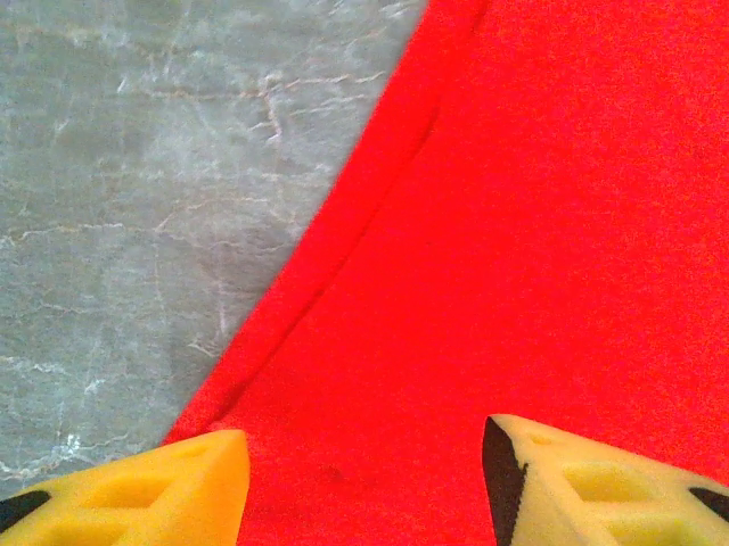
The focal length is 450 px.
Prompt: How would you describe where the red cloth at <513, 253> is, relative to the fingers, on all three gripper axes, in m? Round it.
Response: 0.05m to the right / 0.01m up / 0.08m forward

